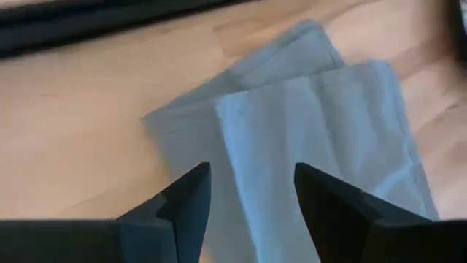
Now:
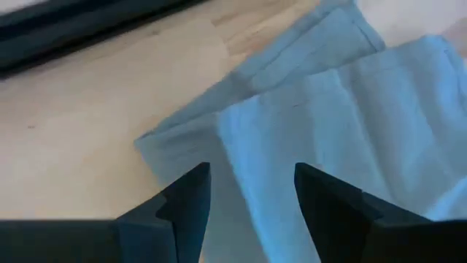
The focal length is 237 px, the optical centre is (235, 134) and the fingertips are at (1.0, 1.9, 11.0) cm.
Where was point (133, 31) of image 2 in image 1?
[148, 27]
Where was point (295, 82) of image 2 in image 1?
[276, 84]
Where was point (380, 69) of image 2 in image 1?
[340, 82]
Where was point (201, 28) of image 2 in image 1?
[204, 32]
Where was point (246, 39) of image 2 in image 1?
[238, 45]
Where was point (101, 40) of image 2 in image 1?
[119, 32]
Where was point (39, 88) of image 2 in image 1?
[60, 65]
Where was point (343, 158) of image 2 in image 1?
[309, 147]
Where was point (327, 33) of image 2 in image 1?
[302, 48]
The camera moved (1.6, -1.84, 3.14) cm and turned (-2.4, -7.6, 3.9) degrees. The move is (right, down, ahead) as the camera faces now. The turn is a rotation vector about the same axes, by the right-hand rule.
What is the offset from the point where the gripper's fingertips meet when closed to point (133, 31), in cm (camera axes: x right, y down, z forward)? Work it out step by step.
Match in image 1: (148, 27)
Lens distortion: small
Without the rotation = (148, 27) rotated by (2.4, 7.6, -3.9) degrees = (174, 25)
Parallax in x = 174 - 133 = 41 px
Pixels from centre = 174 - 235 = -61 px
Depth = (focal length * move right - pixels from centre * move ahead) / parallax = (237 * 1.6 - (-61) * 3.14) / 41 = (379.2 - (-191.54)) / 41 = 570.74 / 41 = 13.9 cm
Right of the camera = (x - centre x) * depth / focal length = (133 - 235) * 13.9 / 237 = -6.0 cm
Down from the camera = (y - centre y) * depth / focal length = (31 - 134) * 13.9 / 237 = -6.0 cm
From the fingertips = (right, down, depth) - fingertips = (-6.0, -6.0, 13.9) - (1.0, 1.9, 11.0) = (-7.0, -7.9, 2.9) cm
Between the fingers? no
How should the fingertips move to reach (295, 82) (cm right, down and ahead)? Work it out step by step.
Match in image 1: (276, 84)
Lens distortion: small
Without the rotation = (276, 84) rotated by (2.4, 7.6, -3.9) degrees = (306, 68)
Parallax in y = 68 - 82 = -14 px
Pixels from centre = 68 - 134 = -66 px
Depth = (focal length * move down - pixels from centre * move ahead) / parallax = (237 * (-1.84) - (-66) * 3.14) / (-14) = (-436.08 - (-207.24)) / (-14) = -228.84 / (-14) = 16.3 cm
Right of the camera = (x - centre x) * depth / focal length = (295 - 235) * 16.3 / 237 = 4.1 cm
Down from the camera = (y - centre y) * depth / focal length = (82 - 134) * 16.3 / 237 = -3.6 cm
From the fingertips = (right, down, depth) - fingertips = (4.1, -3.6, 16.3) - (1.0, 1.9, 11.0) = (3.1, -5.5, 5.3) cm
Between the fingers? no
